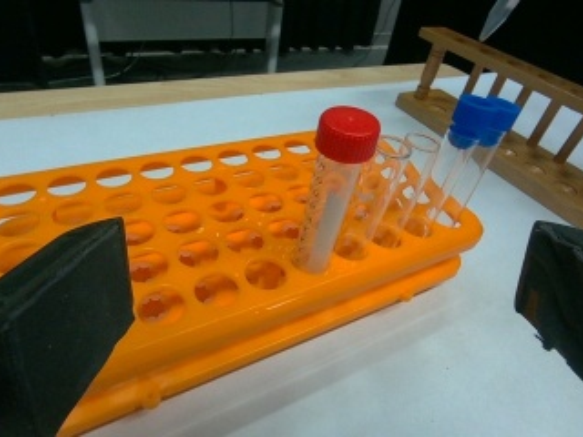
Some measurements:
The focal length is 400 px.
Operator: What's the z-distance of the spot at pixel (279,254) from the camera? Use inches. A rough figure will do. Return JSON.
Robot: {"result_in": 7}
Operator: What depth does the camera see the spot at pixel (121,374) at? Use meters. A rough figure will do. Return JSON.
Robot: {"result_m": 0.14}
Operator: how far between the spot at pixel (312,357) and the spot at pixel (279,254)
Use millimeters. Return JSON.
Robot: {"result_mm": 58}
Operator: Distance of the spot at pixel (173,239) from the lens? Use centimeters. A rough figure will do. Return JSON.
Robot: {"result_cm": 18}
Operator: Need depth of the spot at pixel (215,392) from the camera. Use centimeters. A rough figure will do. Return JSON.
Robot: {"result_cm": 18}
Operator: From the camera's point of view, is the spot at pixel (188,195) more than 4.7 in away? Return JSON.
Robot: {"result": true}
